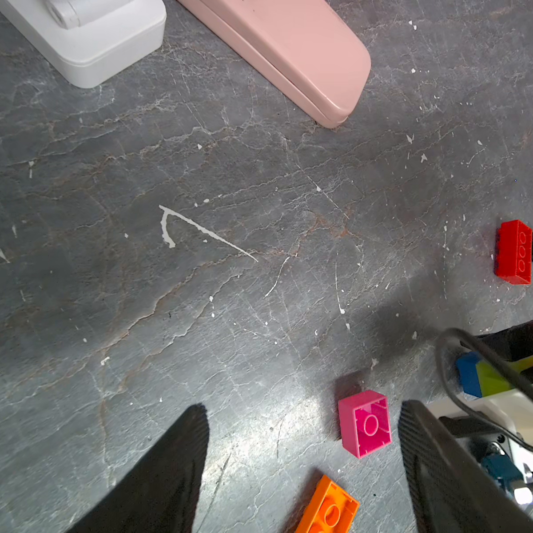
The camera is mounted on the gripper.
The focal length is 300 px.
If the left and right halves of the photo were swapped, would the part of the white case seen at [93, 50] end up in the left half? No.
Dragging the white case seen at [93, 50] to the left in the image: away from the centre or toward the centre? Away from the centre.
